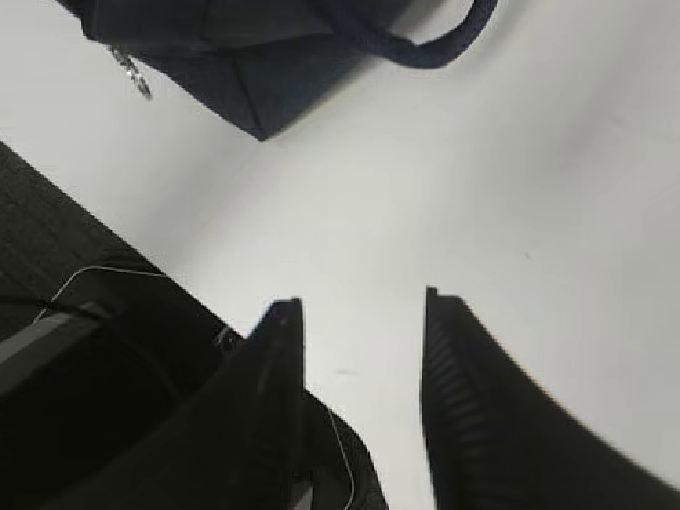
To bring the tool in line with the bag at <254, 0>, nudge it left.
Measured along the approach axis, the fingertips are short of the bag at <254, 0> by 16.4 cm.
